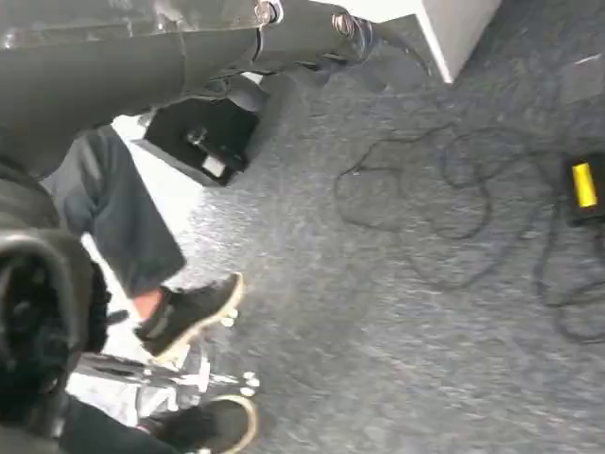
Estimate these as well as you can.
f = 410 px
What's the z-distance of the spot at pixel [526, 75] from the camera, in millimetres? Format: JSON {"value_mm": 786}
Camera-wise, the spot at pixel [319, 124] or the spot at pixel [334, 221], which is closer? Format: JSON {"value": "spot at pixel [334, 221]"}
Judge whether the spot at pixel [284, 148] lies more than 600 millimeters away from the camera. Format: JSON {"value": true}
Which is nearer to us in this shot, the spot at pixel [475, 427] or the spot at pixel [387, 258]? Format: JSON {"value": "spot at pixel [475, 427]"}
how far apart the spot at pixel [387, 258] and the spot at pixel [526, 75]
Report lengths in millimetres. Format: JSON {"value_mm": 458}
What depth does the camera see the spot at pixel [354, 311] at, in millimetres? Format: JSON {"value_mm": 813}
If you stretched a string from the spot at pixel [319, 124] straight to the spot at pixel [354, 311], how long would it be, in millimetres? Format: JSON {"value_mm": 595}
